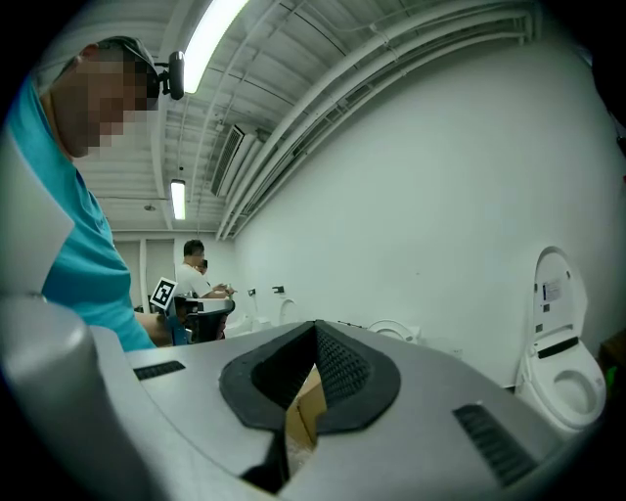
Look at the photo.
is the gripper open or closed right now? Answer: looks partly open
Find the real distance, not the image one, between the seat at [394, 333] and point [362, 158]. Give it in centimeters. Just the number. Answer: 137.6
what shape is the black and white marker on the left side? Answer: square
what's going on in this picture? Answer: a fisheye view over a gripper shows a person in a blue and white top on the left, other people further back, and toilets along a white wall.
